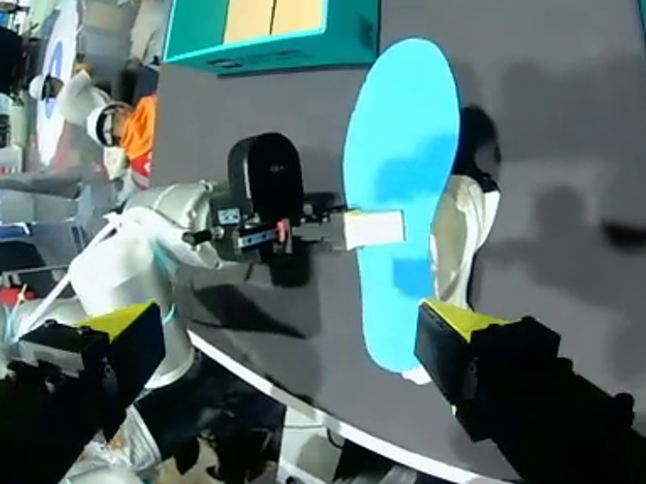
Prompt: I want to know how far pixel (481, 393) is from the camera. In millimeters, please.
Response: 74 millimeters.

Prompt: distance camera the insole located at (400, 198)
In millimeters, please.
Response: 245 millimeters.

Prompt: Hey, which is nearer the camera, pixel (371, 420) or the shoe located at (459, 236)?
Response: The shoe located at (459, 236).

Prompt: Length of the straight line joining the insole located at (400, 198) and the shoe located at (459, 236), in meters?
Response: 0.151 meters.

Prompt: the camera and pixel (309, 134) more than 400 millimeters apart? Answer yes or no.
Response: Yes.

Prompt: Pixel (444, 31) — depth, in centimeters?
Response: 40.8 centimeters.

